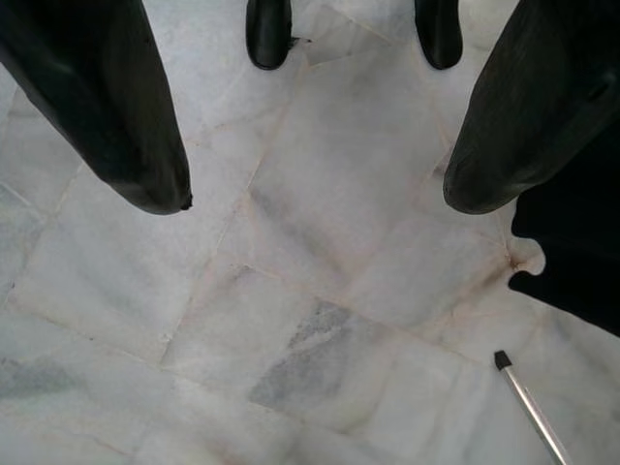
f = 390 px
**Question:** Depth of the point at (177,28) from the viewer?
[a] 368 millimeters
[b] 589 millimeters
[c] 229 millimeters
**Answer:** b

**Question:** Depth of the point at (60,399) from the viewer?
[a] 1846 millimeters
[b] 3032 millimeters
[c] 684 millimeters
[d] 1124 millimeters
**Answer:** c

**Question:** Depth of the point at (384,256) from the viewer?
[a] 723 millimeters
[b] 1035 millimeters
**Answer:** a

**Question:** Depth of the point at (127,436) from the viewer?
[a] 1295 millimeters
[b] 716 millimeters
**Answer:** b

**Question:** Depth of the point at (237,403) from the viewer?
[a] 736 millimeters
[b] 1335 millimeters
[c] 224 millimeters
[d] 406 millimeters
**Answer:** a

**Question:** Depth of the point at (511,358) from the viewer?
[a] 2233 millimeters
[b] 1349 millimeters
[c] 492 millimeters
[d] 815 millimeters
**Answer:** d

